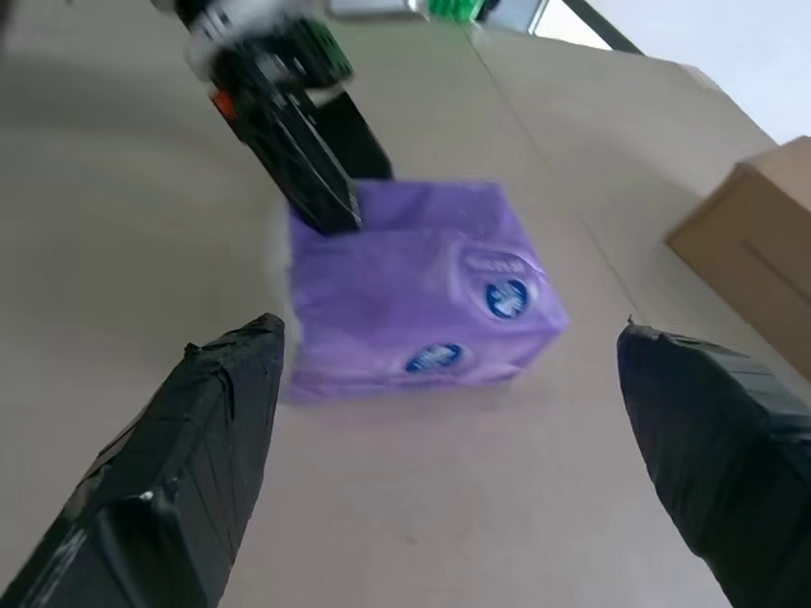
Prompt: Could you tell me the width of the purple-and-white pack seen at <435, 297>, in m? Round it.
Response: approx. 0.11m

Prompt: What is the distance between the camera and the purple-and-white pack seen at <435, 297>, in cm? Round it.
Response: approx. 20cm

